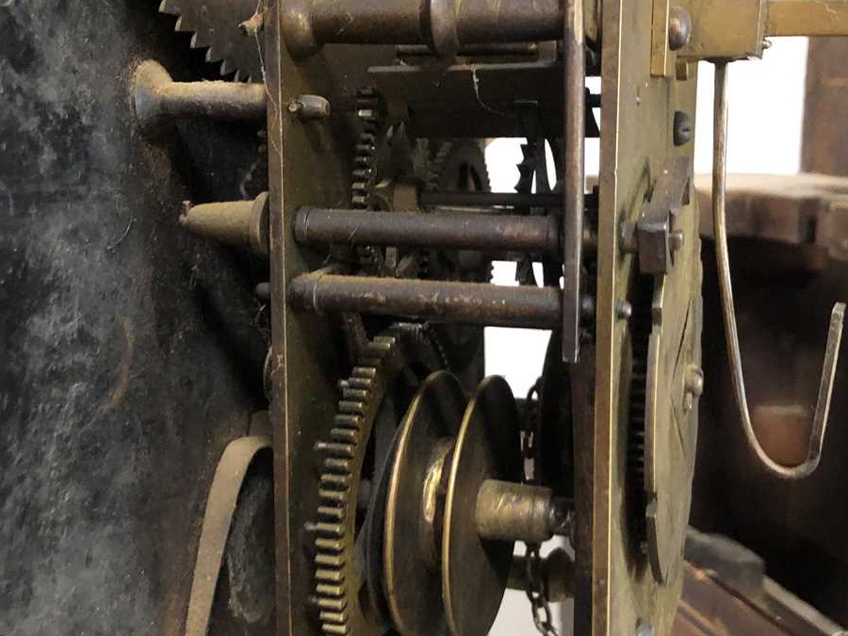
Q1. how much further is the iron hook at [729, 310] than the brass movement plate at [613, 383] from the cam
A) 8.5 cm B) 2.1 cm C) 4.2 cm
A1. C

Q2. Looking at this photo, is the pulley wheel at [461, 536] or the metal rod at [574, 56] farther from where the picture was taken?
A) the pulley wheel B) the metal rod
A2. A

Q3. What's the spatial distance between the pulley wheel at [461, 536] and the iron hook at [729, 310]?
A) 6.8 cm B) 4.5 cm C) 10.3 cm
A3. A

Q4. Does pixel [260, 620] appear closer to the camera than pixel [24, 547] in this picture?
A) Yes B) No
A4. B

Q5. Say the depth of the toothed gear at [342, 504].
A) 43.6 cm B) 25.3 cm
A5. B

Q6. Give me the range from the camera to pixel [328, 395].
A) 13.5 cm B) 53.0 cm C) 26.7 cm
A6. C

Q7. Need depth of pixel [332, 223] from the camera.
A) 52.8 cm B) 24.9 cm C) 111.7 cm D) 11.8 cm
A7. B

